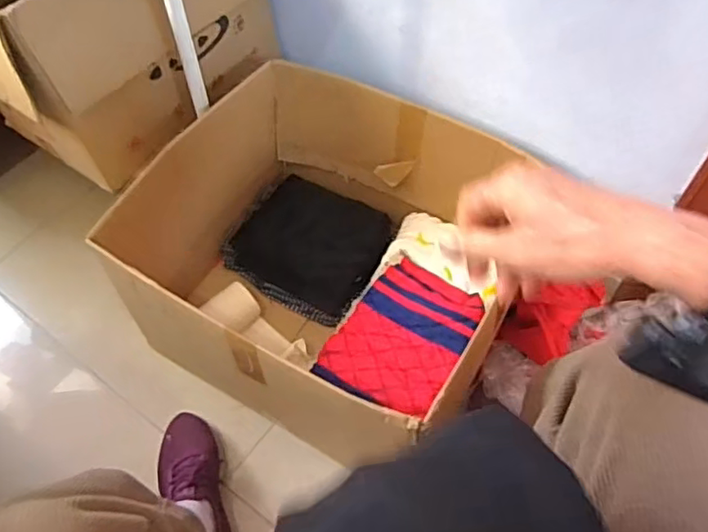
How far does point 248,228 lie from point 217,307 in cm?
17.3

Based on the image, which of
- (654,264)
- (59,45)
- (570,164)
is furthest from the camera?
(570,164)

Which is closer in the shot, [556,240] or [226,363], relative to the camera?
[556,240]

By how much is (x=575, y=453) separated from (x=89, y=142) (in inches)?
27.63

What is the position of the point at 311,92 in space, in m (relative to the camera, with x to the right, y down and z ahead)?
(-0.066, -0.274, 0.980)

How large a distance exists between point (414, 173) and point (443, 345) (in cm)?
28.0

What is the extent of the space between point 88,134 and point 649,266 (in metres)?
0.74

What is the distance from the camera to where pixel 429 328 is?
2.911 ft

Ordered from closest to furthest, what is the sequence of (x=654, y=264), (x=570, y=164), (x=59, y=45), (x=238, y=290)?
(x=654, y=264), (x=59, y=45), (x=570, y=164), (x=238, y=290)

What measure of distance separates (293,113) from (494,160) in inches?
13.36

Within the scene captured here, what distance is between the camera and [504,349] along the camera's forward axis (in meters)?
0.94

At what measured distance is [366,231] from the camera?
1047 mm

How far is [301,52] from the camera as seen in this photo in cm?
101.7

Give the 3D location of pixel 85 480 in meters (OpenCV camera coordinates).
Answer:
(-0.278, 0.222, 0.644)

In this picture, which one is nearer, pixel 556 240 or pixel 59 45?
pixel 556 240

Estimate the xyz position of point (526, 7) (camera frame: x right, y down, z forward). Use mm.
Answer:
(202, -301, 726)

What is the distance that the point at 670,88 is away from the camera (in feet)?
2.28

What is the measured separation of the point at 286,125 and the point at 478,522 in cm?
86.2

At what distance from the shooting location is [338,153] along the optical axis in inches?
41.53

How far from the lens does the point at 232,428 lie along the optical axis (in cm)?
93.4

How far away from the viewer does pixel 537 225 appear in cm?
33.8

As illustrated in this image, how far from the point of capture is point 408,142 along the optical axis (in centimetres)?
95.4

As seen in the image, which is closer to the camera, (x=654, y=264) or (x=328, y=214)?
(x=654, y=264)
